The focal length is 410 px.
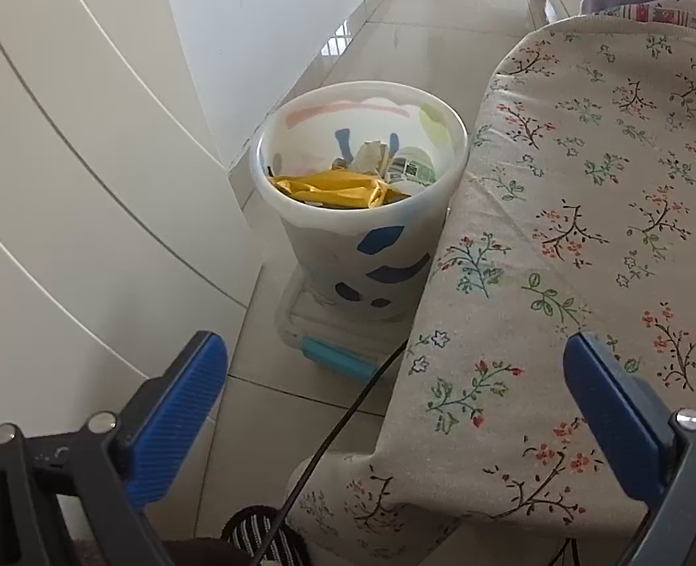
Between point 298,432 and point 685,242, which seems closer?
point 685,242

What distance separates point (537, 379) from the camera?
195 millimetres

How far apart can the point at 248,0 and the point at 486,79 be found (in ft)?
2.140

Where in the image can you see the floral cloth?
(661, 216)

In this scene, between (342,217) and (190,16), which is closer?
(342,217)

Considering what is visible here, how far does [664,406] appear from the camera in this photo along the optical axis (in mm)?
65

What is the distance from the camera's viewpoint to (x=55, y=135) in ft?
0.715

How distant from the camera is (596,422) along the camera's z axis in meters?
0.079

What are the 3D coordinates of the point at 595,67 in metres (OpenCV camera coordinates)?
(0.264, -0.225, 0.328)

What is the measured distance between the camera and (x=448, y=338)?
0.214 meters

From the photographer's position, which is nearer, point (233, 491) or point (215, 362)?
point (215, 362)

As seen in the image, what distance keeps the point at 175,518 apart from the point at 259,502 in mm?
115

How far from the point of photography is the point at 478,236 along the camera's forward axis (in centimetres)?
24.6

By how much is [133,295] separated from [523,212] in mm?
336

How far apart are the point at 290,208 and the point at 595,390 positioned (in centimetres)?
24.6

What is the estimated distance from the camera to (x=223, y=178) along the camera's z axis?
0.482 metres

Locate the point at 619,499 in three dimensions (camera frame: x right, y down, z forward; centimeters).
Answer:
(13.1, 11.8, 15.1)

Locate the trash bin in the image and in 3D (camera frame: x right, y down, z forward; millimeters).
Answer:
(359,197), at (8, -63, 293)

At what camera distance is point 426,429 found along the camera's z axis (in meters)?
0.190
